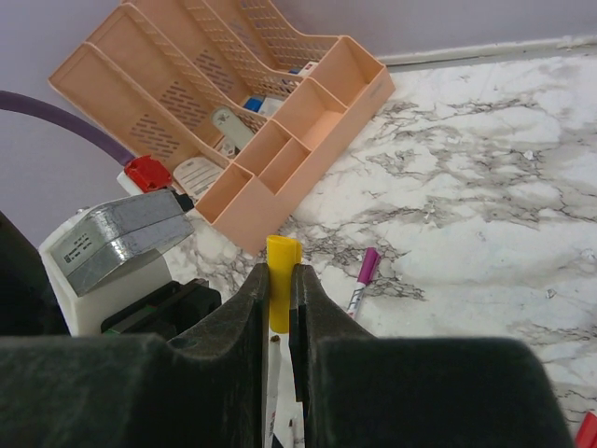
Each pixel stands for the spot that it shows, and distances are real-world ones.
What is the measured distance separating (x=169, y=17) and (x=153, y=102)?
15.5 centimetres

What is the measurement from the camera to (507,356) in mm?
33

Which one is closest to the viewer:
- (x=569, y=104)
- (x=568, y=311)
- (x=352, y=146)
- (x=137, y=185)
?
(x=137, y=185)

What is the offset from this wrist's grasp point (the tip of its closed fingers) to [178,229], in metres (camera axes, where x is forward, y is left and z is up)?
(0.006, 0.044, 0.017)

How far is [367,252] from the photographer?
0.41 m

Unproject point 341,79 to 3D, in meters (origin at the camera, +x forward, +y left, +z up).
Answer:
(0.549, -0.062, 0.219)

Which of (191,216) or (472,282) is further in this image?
(191,216)

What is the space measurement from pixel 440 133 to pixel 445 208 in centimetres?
11.3

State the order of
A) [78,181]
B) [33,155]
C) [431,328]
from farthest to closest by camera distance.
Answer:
[78,181] > [33,155] > [431,328]

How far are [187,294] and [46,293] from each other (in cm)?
8.1

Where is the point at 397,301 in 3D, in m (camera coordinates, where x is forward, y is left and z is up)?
(0.368, -0.098, -0.075)

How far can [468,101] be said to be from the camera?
1.493ft

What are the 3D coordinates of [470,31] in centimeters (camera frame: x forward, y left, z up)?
(49.5, -23.2, 26.5)

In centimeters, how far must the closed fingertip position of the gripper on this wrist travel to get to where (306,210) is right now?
36.0

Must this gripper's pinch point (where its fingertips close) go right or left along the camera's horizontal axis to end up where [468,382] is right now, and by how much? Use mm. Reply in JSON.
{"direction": "right", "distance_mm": 22}

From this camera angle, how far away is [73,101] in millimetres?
559

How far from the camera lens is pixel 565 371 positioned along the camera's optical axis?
27.0cm

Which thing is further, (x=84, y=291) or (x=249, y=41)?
(x=249, y=41)

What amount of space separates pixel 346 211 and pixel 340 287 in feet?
0.34

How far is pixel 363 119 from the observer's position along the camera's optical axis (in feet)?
1.73

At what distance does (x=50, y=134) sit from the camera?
0.60 metres

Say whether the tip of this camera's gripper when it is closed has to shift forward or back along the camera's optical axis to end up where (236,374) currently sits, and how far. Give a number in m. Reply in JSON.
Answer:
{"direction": "back", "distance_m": 0.092}

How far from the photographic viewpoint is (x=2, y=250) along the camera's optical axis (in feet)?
0.58

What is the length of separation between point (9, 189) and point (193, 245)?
300 mm

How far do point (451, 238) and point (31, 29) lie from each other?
669 millimetres

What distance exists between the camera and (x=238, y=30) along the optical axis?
0.67 m

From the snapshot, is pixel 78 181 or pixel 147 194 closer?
pixel 147 194
